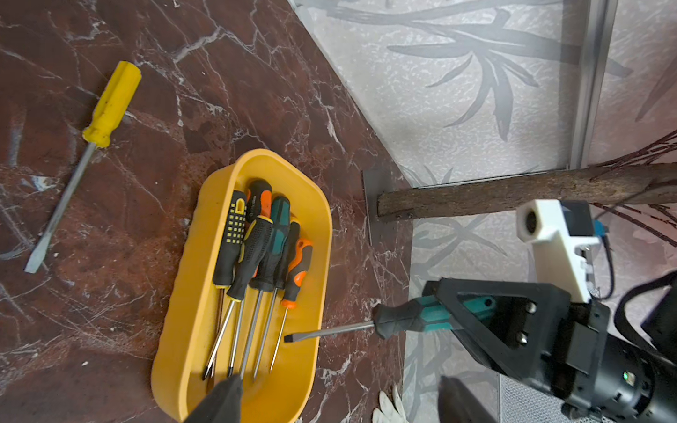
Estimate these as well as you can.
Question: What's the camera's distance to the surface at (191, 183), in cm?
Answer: 31.1 centimeters

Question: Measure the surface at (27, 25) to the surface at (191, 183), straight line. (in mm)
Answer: 150 millimeters

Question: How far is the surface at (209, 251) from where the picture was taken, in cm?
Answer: 25.3 centimeters

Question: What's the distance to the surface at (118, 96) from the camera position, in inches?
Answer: 9.6 inches

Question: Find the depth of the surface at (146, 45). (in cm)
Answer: 28.3 centimeters

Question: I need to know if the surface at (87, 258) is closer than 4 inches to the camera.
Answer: No

